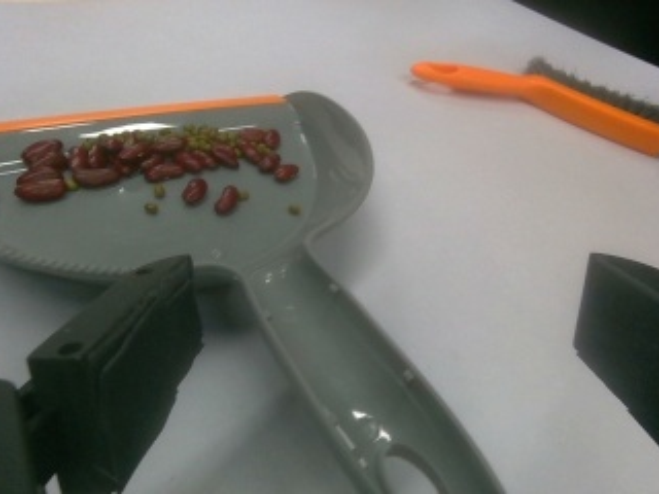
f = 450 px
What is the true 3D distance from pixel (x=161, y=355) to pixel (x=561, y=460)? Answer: 13.7 cm
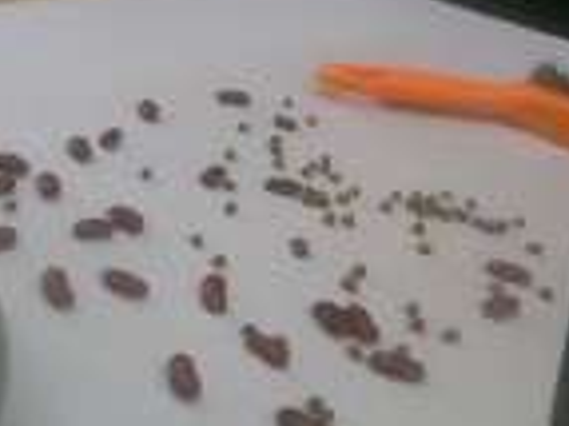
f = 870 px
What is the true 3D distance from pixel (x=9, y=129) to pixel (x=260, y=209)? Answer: 11.4 cm
